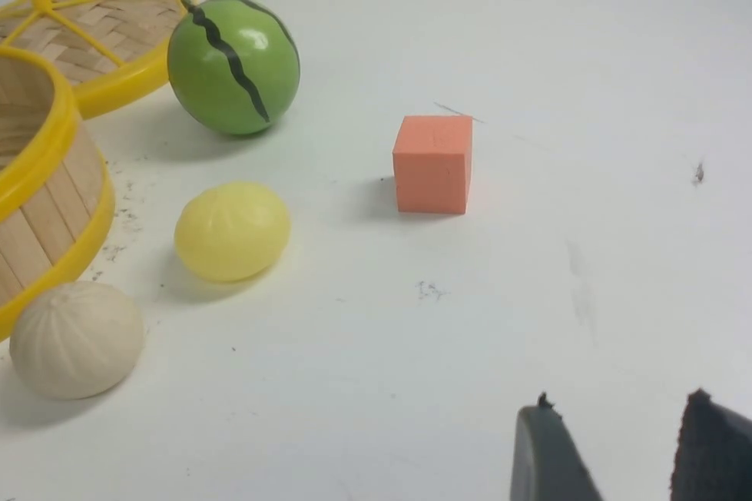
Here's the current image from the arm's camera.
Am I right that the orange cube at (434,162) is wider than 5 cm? No
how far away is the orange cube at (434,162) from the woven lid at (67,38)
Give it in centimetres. 31.1
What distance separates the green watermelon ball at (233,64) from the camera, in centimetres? 36.7
